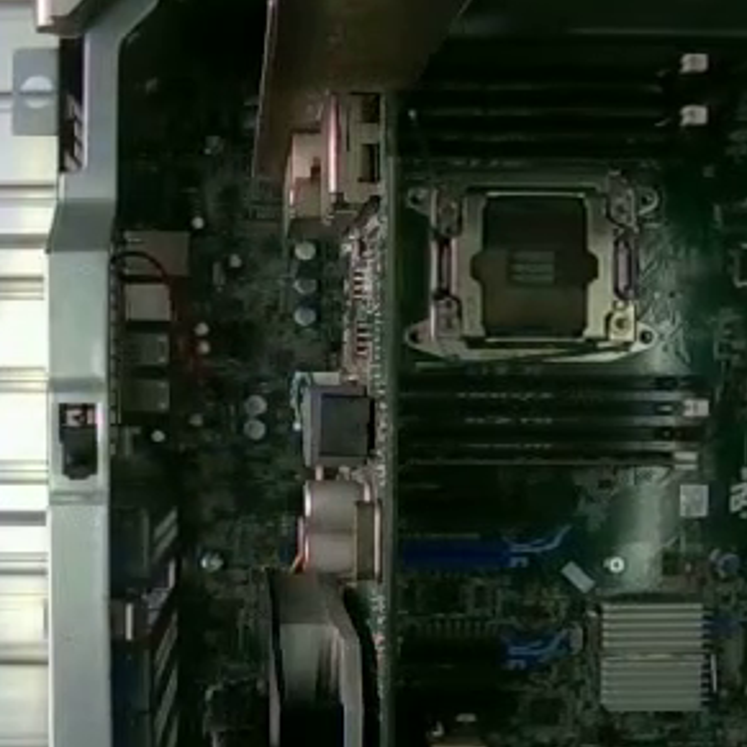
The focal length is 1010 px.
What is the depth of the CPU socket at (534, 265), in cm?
40.9
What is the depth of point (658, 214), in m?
0.41
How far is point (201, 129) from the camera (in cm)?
41.1
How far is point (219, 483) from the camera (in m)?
0.41
